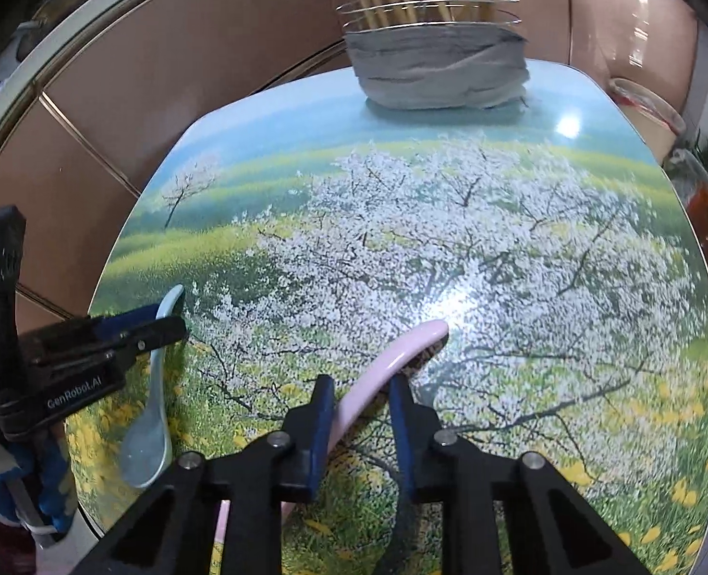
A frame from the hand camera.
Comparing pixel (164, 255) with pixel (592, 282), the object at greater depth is pixel (164, 255).
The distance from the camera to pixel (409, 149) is 192mm.
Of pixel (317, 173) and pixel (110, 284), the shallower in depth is pixel (317, 173).
